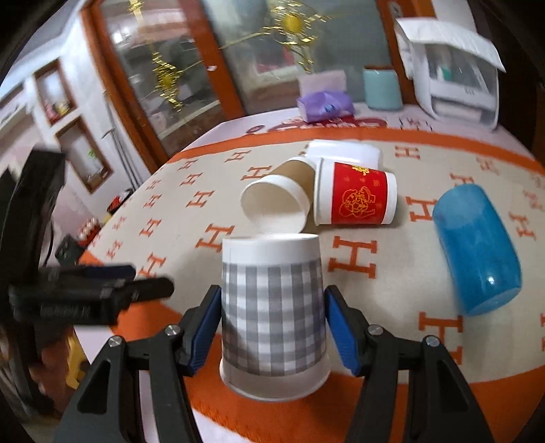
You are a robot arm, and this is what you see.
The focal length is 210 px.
Find the red cup and give the pixel.
=> 356,197
Which has the lower depth value, point 153,154 or point 212,104?
=> Point 212,104, it seems.
How far back from the lens is point 258,127? A rough figure will do.
=> I'd say 0.56 m.
Can the camera see the white cup right now?
=> yep
